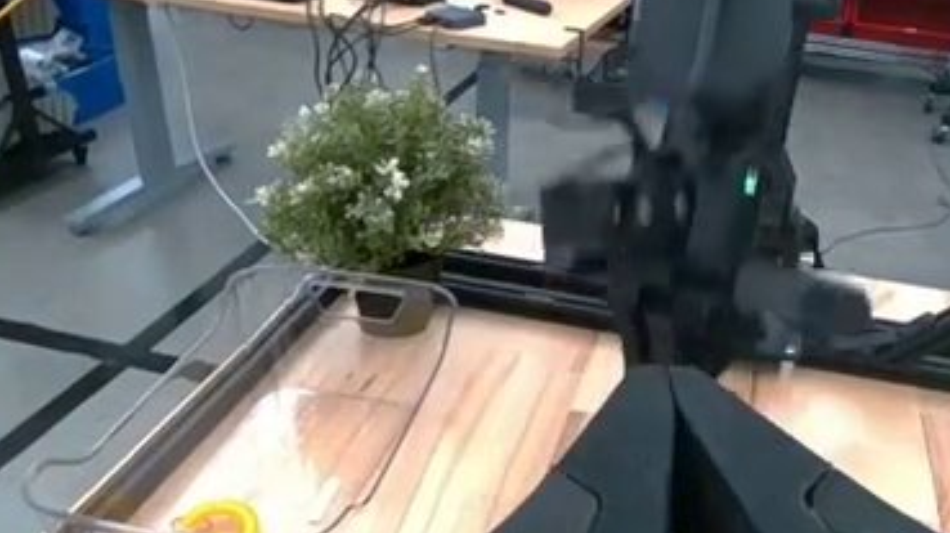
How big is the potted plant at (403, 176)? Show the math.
True span ~ 17.6 cm
Edges: (273, 160), (498, 188)
Span in the image = sqrt((498 - 273)**2 + (188 - 160)**2) = 227 px
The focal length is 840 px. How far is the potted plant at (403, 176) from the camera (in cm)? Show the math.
Depth = focal length * true span / span in the image = 840 * 17.6 / 227 = 65.1 cm
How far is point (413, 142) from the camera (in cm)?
64.3
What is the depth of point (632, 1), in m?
2.370
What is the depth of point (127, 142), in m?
3.149
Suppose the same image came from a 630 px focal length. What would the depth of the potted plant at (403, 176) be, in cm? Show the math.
Depth = focal length * true span / span in the image = 630 * 17.6 / 227 = 48.8 cm
